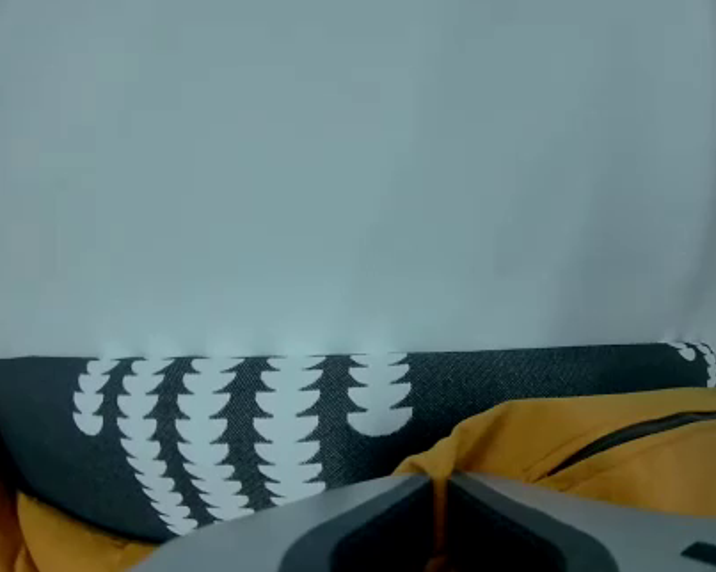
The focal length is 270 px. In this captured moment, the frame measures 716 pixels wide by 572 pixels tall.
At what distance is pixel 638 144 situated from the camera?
13.1 centimetres

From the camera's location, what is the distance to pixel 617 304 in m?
0.184

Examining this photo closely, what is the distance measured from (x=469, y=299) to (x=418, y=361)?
64 millimetres

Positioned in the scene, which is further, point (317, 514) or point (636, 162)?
point (636, 162)

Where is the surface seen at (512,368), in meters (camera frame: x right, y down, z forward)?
(0.125, 0.066, 0.187)

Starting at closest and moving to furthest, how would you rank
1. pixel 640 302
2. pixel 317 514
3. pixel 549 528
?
1. pixel 549 528
2. pixel 317 514
3. pixel 640 302

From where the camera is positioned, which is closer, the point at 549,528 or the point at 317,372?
the point at 549,528

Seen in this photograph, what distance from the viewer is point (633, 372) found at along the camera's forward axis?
0.168 m

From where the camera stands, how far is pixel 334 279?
19.6 cm

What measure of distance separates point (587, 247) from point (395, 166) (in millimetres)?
165

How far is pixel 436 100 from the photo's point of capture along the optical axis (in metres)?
0.146

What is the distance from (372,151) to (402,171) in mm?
22

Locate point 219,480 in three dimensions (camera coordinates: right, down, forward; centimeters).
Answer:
(-11.8, 14.3, 17.5)

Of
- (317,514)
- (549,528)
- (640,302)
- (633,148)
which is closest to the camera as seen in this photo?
(549,528)

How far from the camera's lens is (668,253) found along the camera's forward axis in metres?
0.157

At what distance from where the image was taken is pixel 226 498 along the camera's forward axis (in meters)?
0.178

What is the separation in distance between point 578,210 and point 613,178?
0.139 feet

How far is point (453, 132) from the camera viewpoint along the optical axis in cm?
15.2

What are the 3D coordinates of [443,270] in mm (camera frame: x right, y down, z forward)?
(60, -12, 188)

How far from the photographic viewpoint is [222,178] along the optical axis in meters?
0.172

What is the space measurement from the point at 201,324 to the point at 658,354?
0.469 meters

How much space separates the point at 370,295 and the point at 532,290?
13.1cm
